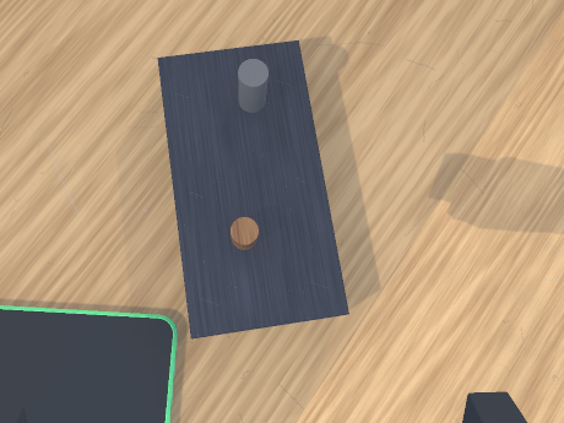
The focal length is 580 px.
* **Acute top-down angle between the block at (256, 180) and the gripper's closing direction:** 83°
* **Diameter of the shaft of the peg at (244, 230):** 1.4 cm
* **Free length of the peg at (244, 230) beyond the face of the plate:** 1.7 cm
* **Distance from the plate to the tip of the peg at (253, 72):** 3.5 cm
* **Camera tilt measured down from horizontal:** 78°
